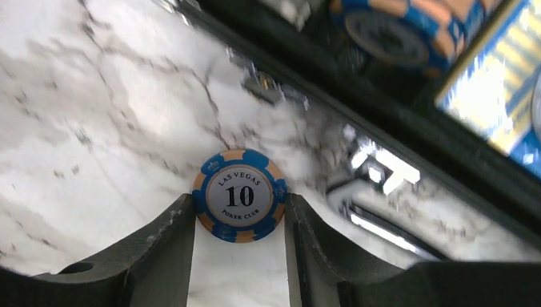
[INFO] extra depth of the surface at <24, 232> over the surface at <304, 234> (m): 0.053
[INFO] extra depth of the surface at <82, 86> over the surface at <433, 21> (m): 0.046
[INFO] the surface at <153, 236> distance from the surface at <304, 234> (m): 0.042
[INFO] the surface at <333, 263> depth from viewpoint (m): 0.075
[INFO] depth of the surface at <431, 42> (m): 0.093
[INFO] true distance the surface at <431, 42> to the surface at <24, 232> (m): 0.177
